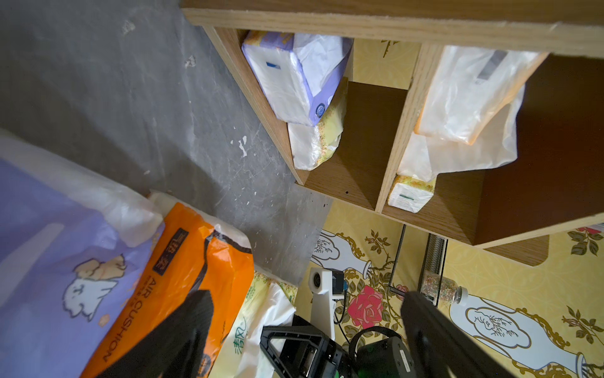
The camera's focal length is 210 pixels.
Question: In the left-right direction, how far is the orange pack seen at (198, 260) from the fingers?
(a) right by 6.9 cm
(b) left by 6.9 cm
Answer: b

Question: how far till the fingertips are even with the orange pack seen at (198, 260)
(a) 2.6 cm
(b) 4.0 cm
(c) 5.9 cm
(d) 1.8 cm
Answer: b

